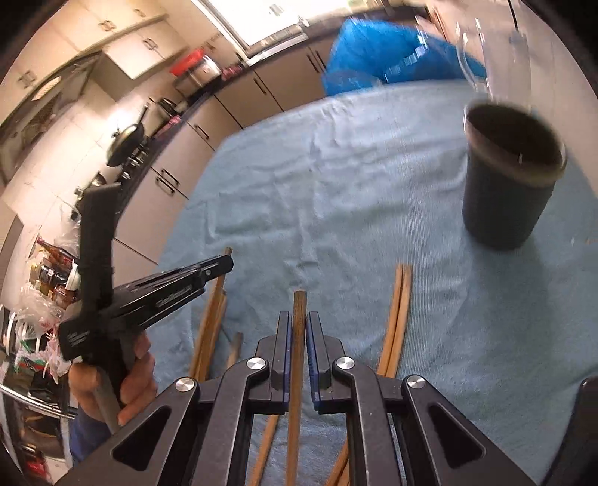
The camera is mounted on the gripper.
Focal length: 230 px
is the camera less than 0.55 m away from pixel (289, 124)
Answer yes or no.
yes

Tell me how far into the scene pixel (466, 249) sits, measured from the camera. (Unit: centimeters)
15.9 cm

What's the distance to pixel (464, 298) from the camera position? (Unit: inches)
5.7 in

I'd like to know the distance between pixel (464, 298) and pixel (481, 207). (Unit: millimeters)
72 mm

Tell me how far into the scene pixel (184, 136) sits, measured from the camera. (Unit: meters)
1.050 m

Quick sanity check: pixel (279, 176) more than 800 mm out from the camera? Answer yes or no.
no

